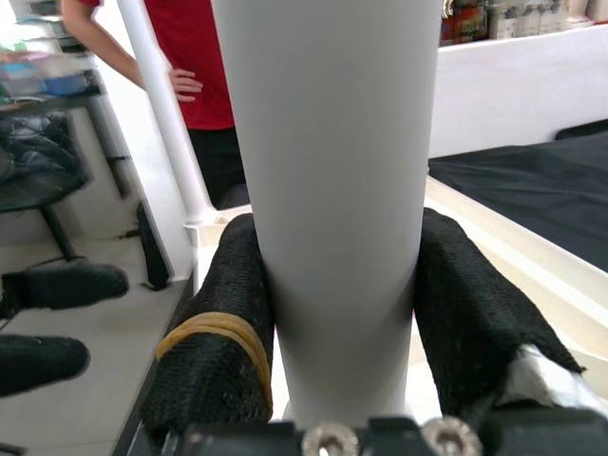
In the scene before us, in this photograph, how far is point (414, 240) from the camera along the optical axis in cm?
7.3

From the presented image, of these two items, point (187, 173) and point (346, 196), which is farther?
point (187, 173)

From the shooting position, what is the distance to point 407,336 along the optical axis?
0.290 ft

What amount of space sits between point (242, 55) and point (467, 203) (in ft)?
1.57

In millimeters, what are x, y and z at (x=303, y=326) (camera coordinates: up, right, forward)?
(-21, -1, 80)

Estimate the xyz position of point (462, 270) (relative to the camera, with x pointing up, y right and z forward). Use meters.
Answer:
(-0.008, 0.027, 0.068)

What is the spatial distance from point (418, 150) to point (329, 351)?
0.04 metres

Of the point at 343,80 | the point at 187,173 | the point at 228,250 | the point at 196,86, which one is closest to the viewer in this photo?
the point at 343,80

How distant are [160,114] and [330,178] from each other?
0.57 meters

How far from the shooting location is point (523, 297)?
6.2 centimetres

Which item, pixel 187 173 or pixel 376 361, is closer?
pixel 376 361

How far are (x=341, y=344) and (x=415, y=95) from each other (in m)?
0.05

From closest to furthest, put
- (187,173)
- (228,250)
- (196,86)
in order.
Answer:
(228,250), (187,173), (196,86)

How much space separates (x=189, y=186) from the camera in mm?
591

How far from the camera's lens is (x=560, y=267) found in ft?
1.13

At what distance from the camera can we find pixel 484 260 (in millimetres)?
70

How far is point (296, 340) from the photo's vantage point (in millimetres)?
84

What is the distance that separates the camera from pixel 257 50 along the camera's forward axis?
58 millimetres

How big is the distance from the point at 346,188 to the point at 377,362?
43 millimetres

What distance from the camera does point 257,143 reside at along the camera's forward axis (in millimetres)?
65

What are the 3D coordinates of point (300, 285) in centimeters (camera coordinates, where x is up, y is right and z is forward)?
(-1.2, -0.1, 7.3)

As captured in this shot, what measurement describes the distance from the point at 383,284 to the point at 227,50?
0.05 meters

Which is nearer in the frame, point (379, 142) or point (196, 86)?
point (379, 142)
